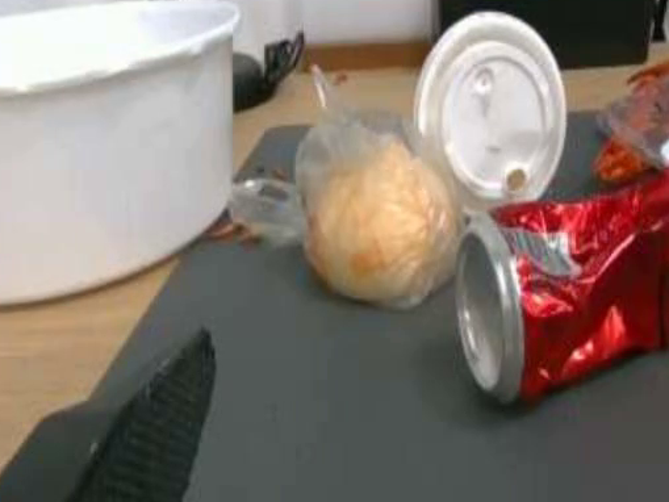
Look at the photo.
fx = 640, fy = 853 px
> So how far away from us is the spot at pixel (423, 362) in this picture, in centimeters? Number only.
27.2
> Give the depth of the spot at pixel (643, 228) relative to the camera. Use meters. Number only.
0.236
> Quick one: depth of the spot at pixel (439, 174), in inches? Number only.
13.1
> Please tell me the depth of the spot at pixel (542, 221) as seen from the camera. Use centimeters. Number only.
24.5
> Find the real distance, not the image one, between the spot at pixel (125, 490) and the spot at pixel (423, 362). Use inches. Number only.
7.6
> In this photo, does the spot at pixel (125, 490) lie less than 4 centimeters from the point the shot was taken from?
No.
